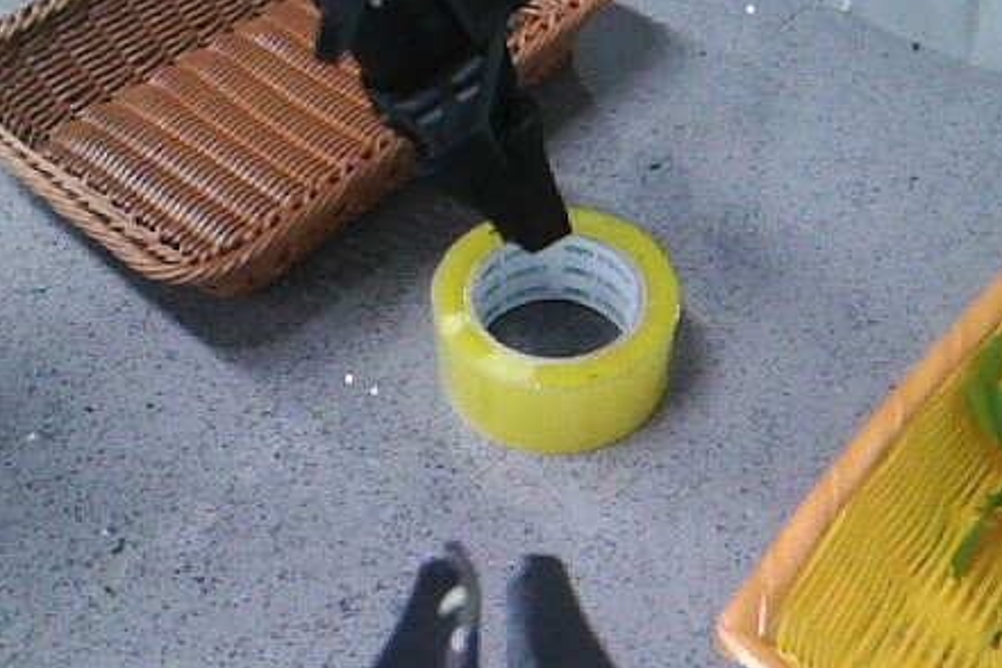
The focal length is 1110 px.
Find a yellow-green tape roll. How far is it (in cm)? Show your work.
Pixel: (553, 405)
Edges: (439, 345), (674, 320)
Span in pixels = √((674 − 439)² + (345 − 320)²) = 236 px
Actual span ≈ 10.3 cm
Distance = focal length × actual span ÷ span in pixels = 1110 × 10.3 ÷ 236 = 48.4 cm
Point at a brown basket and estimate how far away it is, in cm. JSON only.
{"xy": [155, 96], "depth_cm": 65.2}
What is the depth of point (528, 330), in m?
0.55
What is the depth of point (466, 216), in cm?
59.5
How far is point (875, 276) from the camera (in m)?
0.56
